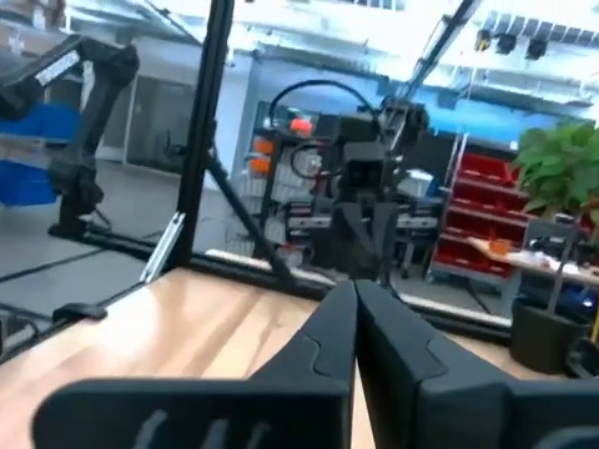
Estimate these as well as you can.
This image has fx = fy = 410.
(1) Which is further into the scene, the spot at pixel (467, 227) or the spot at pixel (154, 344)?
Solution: spot at pixel (467, 227)
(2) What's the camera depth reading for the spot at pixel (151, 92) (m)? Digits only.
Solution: 4.73
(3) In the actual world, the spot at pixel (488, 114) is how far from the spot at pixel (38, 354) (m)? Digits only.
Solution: 4.65
